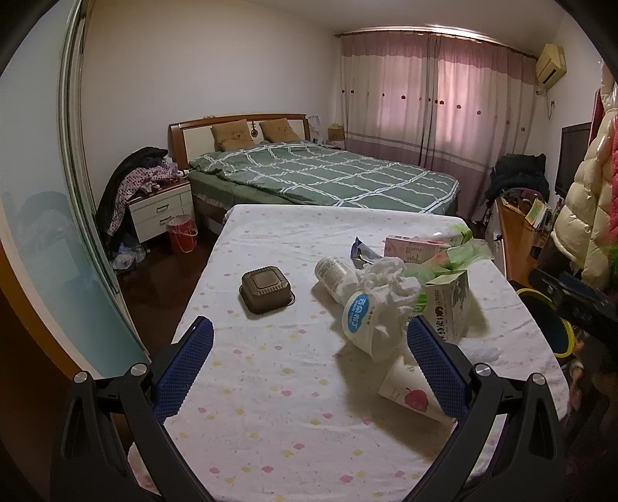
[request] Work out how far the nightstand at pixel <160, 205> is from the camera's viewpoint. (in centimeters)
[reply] 166.0 centimeters from the camera.
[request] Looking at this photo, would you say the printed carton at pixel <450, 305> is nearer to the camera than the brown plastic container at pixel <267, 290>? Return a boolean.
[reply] true
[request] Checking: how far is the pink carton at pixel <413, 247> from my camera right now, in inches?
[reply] Estimated at 15.5 inches.
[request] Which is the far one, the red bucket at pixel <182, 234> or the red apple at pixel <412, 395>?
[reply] The red bucket, I'd say.
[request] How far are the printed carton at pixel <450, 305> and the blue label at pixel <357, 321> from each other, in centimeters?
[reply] It's about 10.4 centimeters.
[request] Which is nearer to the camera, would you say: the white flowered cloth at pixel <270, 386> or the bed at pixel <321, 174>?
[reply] That's the white flowered cloth.
